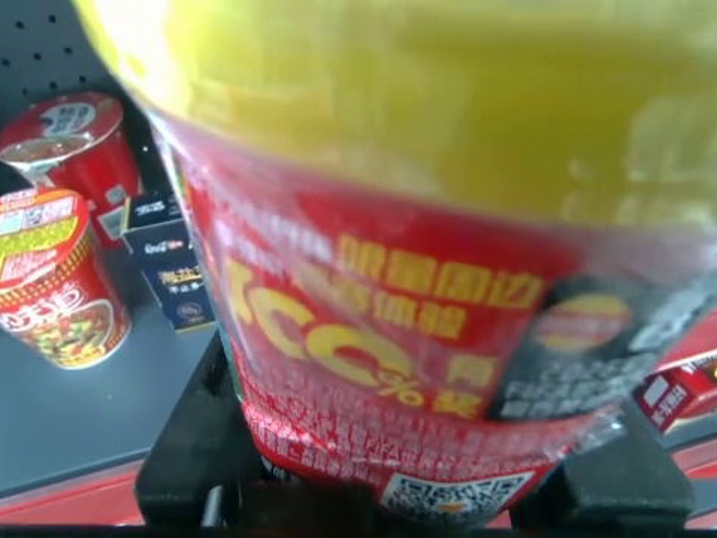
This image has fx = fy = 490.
- Compute the depth of pixel [27, 73] in camera coordinates.
- about 38.2 centimeters
- Distance between pixel [27, 73] and pixel [695, 398] please
- about 80.9 centimeters
- What is the distance between the camera and pixel [111, 484]?
- about 29.3 centimeters
- Identify the one closer to the camera: pixel [678, 423] or pixel [129, 405].
- pixel [129, 405]
- distance pixel [707, 344] and pixel [111, 484]
- about 42.2 centimeters
- Can you tell how far pixel [8, 136] is from the camera?
- about 36.0 centimeters
